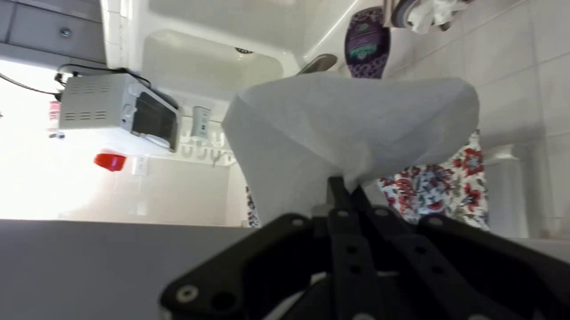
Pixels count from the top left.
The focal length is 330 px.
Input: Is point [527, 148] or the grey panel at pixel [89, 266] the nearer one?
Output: the grey panel at pixel [89, 266]
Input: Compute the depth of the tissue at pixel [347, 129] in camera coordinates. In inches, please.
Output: about 6.5 in
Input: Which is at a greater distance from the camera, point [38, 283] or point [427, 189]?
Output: point [427, 189]
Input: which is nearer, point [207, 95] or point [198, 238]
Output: point [198, 238]
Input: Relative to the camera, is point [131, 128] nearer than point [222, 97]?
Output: yes
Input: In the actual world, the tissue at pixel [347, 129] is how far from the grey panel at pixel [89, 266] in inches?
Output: about 7.8 in
